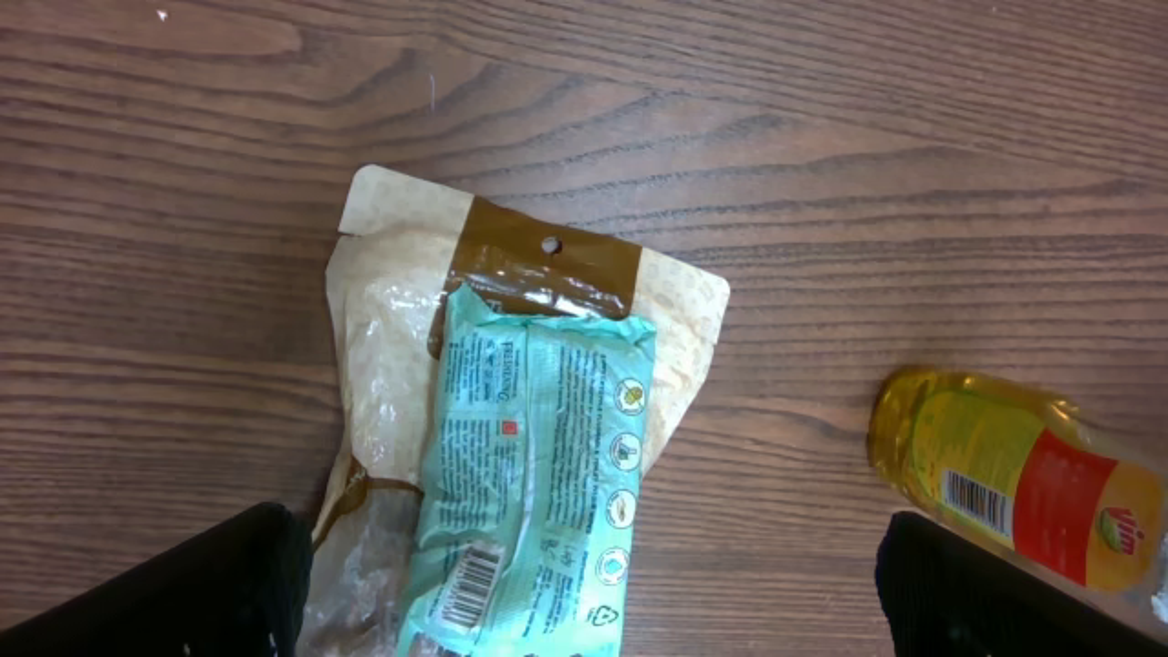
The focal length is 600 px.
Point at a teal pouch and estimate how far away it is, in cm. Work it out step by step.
Location: (544, 376)
Edges: (424, 468), (637, 498)
Span in pixels = sqrt((637 - 424)^2 + (498 - 468)^2) = 215 px
True span: about 7.4 cm
Depth = focal length * true span / span in pixels = 600 * 7.4 / 215 = 20.7 cm
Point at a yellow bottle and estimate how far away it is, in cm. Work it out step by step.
Location: (982, 446)
Edges: (990, 538), (1054, 395)
Span in pixels = sqrt((1054 - 990)^2 + (538 - 395)^2) = 157 px
True span: about 5.8 cm
Depth = focal length * true span / span in pixels = 600 * 5.8 / 157 = 22.2 cm
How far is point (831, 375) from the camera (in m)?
0.266
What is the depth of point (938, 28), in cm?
25.1
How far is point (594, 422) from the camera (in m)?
0.203
